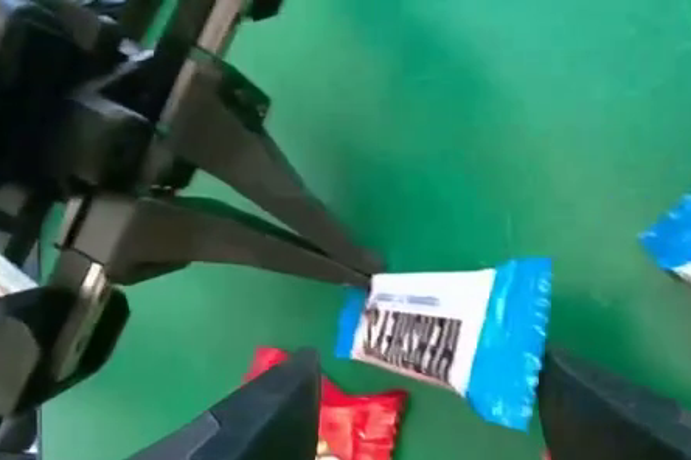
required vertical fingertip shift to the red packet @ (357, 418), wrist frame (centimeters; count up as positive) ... -4.1
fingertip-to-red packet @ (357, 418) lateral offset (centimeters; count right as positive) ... -1.9
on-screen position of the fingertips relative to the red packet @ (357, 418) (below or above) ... above
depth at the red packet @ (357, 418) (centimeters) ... 15.9
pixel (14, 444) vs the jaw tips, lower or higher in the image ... lower
